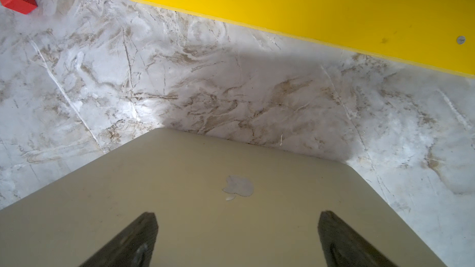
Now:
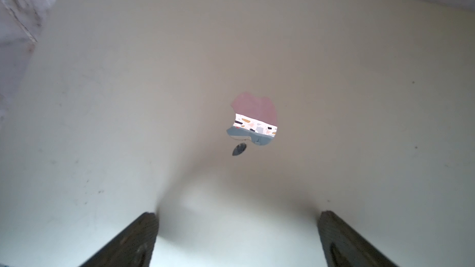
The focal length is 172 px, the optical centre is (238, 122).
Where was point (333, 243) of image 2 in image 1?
on the gripper
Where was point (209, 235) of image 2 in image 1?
out of view
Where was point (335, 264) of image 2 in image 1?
on the gripper
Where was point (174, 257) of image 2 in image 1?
out of view
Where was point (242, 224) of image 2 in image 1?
out of view
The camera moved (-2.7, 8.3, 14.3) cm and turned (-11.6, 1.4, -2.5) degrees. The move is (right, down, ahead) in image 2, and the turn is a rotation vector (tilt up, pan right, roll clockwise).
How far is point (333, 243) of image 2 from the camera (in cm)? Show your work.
In image 1: it moves with the camera, so can't triangulate
Estimated depth ≈ 8.5 cm
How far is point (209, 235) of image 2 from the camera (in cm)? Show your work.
In image 1: out of view, so can't triangulate
Estimated depth ≈ 10.8 cm
